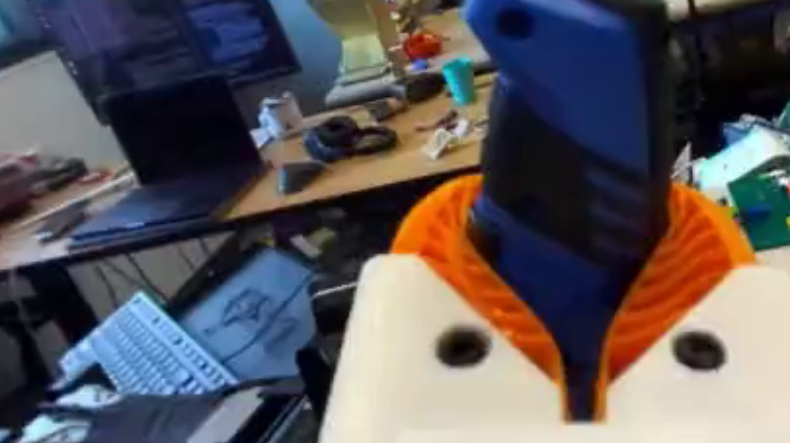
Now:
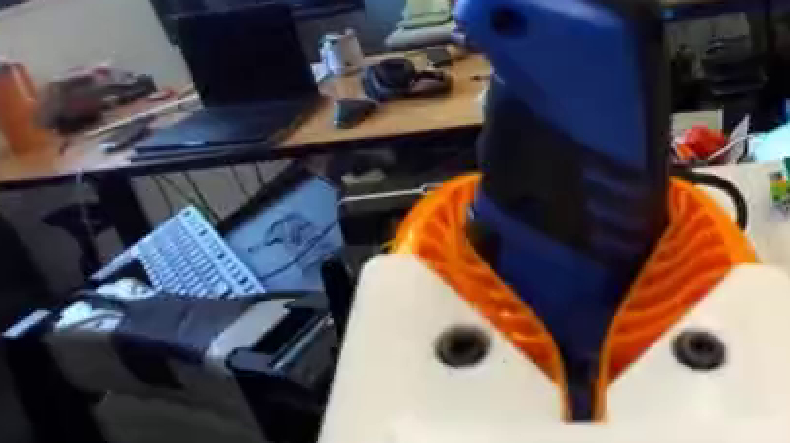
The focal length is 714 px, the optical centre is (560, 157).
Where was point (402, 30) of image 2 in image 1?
[341, 86]
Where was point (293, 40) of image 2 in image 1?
[230, 108]
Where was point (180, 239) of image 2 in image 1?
[132, 328]
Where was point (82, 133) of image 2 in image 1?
[12, 225]
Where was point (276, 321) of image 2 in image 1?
[251, 412]
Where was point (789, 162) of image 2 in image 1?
[732, 187]
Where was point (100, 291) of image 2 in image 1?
[62, 402]
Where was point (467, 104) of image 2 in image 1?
[414, 156]
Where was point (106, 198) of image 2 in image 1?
[43, 291]
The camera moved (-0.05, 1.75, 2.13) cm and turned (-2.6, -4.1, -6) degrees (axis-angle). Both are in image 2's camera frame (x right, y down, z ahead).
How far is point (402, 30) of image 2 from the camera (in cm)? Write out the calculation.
Same point in image 1: (341, 86)
Lens distortion: small
With the camera's turn undone = (341, 86) rotated by (2.6, 4.1, 6) degrees = (405, 35)
Disparity in y = 35 - 30 = 5 px, too small to triangulate
Estimated depth ≈ 230.2 cm
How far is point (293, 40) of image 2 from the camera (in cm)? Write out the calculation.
Same point in image 1: (230, 108)
Lens distortion: small
With the camera's turn undone = (230, 108) rotated by (2.6, 4.1, 6) degrees = (297, 46)
Disparity in y = 46 - 40 = 6 px, too small to triangulate
Estimated depth ≈ 175.8 cm
